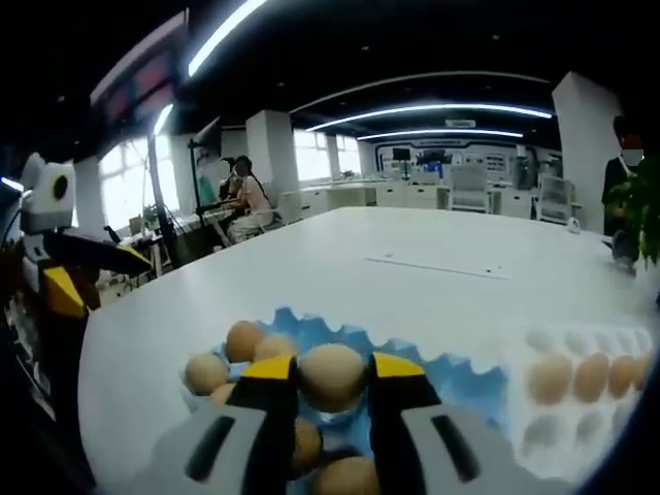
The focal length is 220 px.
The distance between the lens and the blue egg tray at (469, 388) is 12 cm.
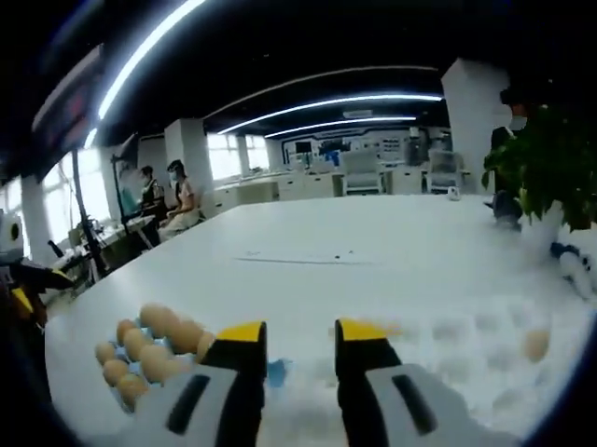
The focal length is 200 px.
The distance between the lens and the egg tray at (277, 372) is 13 cm.
